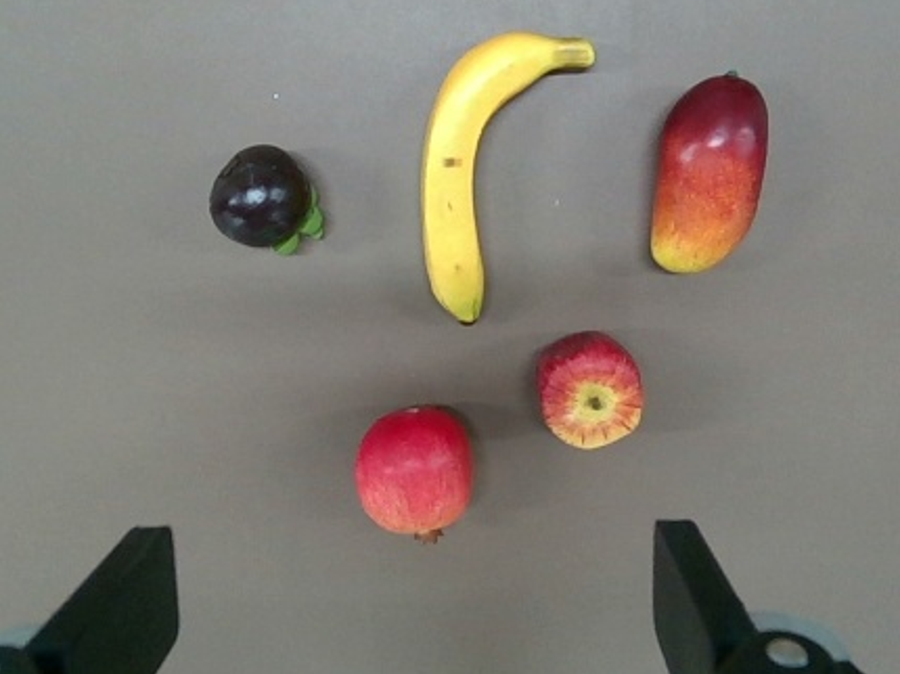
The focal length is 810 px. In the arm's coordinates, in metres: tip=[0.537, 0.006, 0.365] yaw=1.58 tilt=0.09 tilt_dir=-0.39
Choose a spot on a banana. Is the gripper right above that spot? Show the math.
Banana: at (503, 63)
Spot straight below the gripper: (474, 241)
Offset right in the picture ≈ 0.019 m
Offset up in the picture ≈ 0.107 m
Picture right, in the arm's axes = (cos(yaw), sin(yaw)) = (cos(1.58), sin(1.58)) = (-0.009, 1.000)
Picture up, in the arm's axes = (-sin(yaw), cos(yaw)) = (-1.000, -0.009)
Move = offset right × picture right + offset up × picture up = 0.019 × (-0.009, 1.000) + 0.107 × (-1.000, -0.009) = (-0.107, 0.018) m
Goal = tip + move = (0.537, 0.006) + (-0.107, 0.018) = (0.430, 0.024) m
Length of the move = √((-0.107)² + 0.018²) = 0.109 m
Lined up (within 0.02 m)? 0.109 ≥ 0.02, so no
